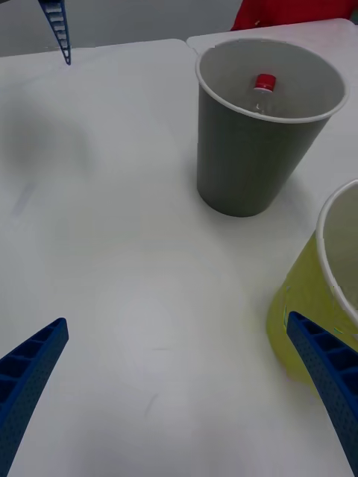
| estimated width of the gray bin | 17.6 centimeters |
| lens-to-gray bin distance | 41.4 centimeters |
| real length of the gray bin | 25.4 centimeters |
